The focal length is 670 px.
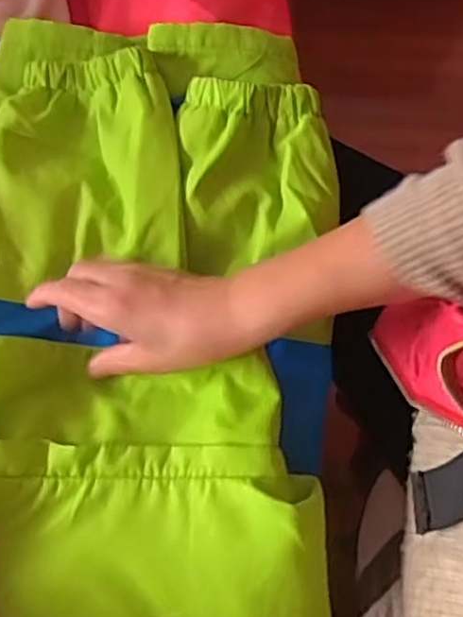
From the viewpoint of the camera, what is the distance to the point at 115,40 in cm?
53.4

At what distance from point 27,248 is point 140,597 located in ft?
0.771

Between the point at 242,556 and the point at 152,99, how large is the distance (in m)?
0.308

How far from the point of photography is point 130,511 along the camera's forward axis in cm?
42.3

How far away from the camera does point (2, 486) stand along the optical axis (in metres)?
0.426

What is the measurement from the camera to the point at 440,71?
1262 millimetres

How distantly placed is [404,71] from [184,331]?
1.051 meters

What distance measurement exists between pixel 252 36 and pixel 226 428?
0.302 metres

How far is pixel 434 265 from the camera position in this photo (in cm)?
37.2

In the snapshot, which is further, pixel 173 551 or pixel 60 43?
pixel 60 43

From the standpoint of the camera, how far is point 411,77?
4.160 ft

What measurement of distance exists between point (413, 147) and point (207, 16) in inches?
27.10

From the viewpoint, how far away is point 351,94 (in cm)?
127.0

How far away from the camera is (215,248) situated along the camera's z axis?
481 mm

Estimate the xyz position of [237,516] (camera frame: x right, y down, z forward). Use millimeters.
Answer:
(3, 115, 405)

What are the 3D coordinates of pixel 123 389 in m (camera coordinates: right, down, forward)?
(-0.072, 0.051, 0.460)

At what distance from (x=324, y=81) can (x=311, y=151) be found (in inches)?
33.66

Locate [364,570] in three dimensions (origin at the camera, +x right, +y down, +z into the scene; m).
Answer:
(0.101, 0.195, 0.553)

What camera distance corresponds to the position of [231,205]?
481 millimetres
